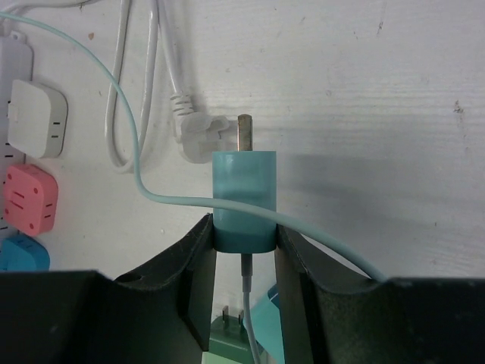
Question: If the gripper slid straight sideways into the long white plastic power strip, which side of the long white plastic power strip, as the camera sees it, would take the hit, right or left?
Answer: right

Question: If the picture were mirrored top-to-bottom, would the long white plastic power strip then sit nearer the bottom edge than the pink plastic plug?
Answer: yes

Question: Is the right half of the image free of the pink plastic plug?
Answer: yes

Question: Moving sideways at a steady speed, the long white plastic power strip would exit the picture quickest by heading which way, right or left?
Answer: left

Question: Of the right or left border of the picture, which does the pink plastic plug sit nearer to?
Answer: left

